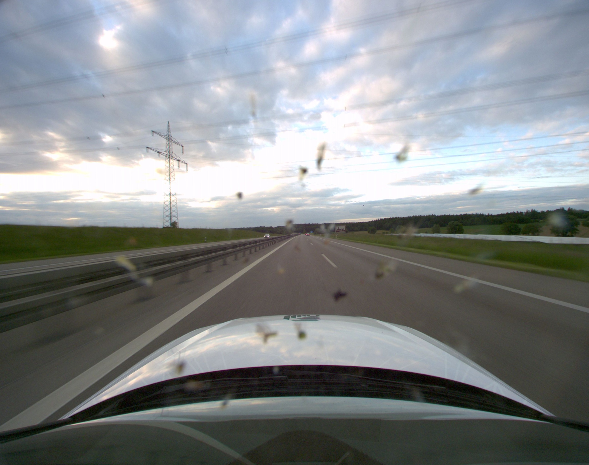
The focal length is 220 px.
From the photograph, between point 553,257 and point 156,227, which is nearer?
point 553,257

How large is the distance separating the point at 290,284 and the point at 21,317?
4999 mm

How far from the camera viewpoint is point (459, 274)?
7.89 m

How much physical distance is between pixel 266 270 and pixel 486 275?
310 inches

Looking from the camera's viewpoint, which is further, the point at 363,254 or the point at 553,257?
the point at 363,254

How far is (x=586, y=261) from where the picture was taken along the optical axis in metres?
8.30

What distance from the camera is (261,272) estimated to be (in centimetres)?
859

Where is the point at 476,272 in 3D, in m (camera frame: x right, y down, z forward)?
(6.54, 1.51, 8.11)

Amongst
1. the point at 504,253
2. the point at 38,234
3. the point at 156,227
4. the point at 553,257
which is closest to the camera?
the point at 553,257

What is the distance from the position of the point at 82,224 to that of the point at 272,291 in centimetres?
4290

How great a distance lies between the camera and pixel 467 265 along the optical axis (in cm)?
973

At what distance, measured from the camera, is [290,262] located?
1128 centimetres

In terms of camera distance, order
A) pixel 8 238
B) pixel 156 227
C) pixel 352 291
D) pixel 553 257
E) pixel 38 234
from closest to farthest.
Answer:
pixel 352 291
pixel 553 257
pixel 8 238
pixel 38 234
pixel 156 227

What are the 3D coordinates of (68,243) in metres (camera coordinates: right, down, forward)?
(-22.52, 1.20, 21.53)

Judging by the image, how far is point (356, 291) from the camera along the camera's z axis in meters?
5.63

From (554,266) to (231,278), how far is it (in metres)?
13.1

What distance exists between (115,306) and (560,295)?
10.3m

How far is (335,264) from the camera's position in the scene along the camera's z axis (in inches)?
413

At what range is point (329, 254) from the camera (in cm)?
1526

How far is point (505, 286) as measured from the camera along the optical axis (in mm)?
6080

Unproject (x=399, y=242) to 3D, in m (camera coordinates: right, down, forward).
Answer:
(11.05, 1.22, 24.23)

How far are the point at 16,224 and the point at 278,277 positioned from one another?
35186mm
